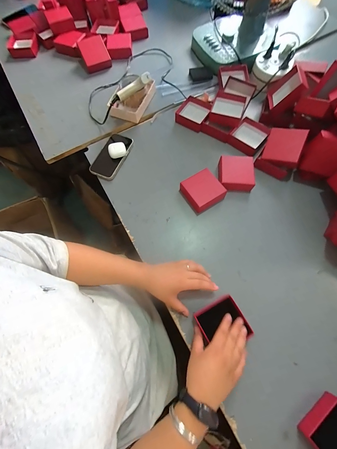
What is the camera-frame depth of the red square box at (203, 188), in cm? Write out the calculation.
Edge pixels: (186, 200), (218, 180)
Actual size parallel to the image plane ≈ 9.7 cm
Size in the image = √((218 - 186)² + (200 - 180)²) = 38 px
Focal length ≈ 200 px
Depth = focal length · actual size / size in the image = 200 · 9.7 / 38 = 51.1 cm
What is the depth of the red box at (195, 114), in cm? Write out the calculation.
Edge pixels: (198, 99), (184, 127)
Actual size parallel to the image plane ≈ 9.6 cm
Size in the image = √((198 - 184)² + (127 - 99)²) = 31 px
Depth = focal length · actual size / size in the image = 200 · 9.6 / 31 = 61.9 cm
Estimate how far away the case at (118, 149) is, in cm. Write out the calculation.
Edge pixels: (107, 150), (126, 150)
Actual size parallel to the image plane ≈ 5.3 cm
Size in the image = 126 - 107 = 19 px
Depth = focal length · actual size / size in the image = 200 · 5.3 / 19 = 55.8 cm
